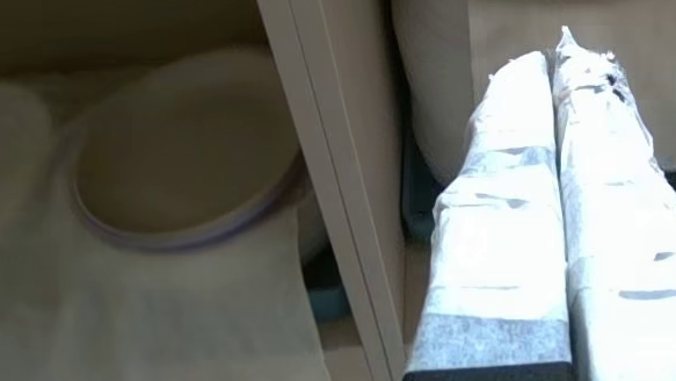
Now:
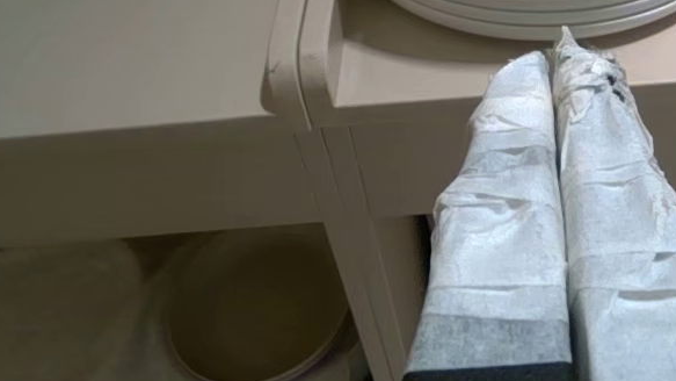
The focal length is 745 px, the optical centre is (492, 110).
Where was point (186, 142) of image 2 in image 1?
out of view
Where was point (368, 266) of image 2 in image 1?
out of view
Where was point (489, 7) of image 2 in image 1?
out of view
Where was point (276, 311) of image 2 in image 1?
[211, 162]
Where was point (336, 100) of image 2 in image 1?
out of view
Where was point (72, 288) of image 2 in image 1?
out of view
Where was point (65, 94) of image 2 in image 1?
out of view
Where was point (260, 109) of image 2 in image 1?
out of view
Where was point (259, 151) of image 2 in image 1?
out of view
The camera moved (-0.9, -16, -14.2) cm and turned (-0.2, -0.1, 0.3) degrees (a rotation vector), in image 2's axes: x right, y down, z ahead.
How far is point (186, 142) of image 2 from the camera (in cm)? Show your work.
In image 1: out of view, so can't triangulate
Depth ~ 37.7 cm
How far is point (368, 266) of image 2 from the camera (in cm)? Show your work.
In image 1: out of view, so can't triangulate
Depth ~ 48.1 cm
